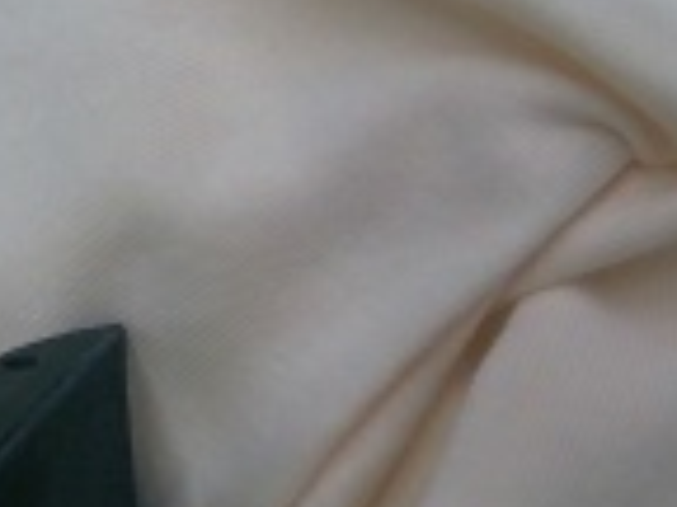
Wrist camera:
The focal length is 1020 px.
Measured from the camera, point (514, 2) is 9.5 cm away.
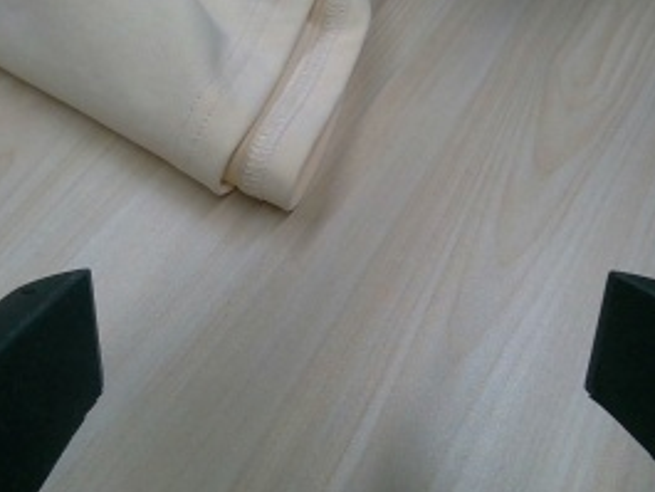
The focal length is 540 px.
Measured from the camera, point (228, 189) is 18.0 cm away.
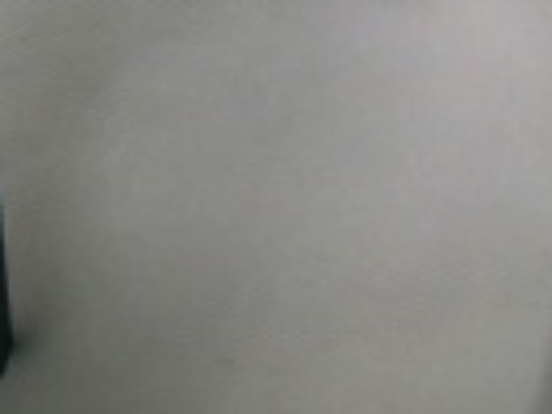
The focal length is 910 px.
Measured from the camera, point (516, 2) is 10.0 cm away.
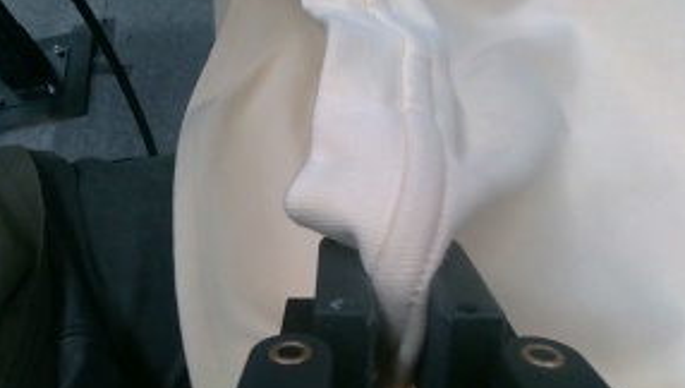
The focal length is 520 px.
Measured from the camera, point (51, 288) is 32.8 cm away.
